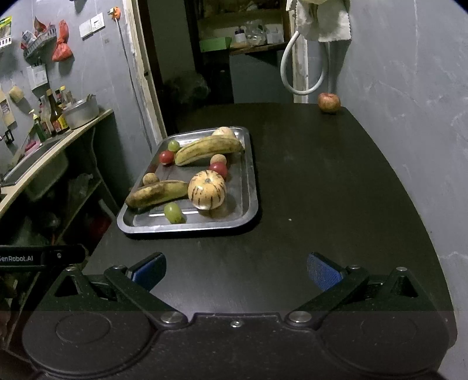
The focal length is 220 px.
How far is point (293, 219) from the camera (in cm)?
28.2
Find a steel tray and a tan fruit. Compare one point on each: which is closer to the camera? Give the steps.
Steel tray: pixel (239, 207), depth ≈ 30.8 cm
Tan fruit: pixel (207, 186), depth ≈ 27.7 cm
Comparison: 27.7 < 30.8
Closer to the camera: tan fruit
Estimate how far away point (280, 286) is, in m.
0.213
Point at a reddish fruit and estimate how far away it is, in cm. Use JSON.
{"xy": [166, 156], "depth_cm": 40.9}
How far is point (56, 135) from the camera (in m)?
0.873
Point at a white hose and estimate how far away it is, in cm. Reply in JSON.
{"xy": [288, 86], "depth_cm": 73.0}
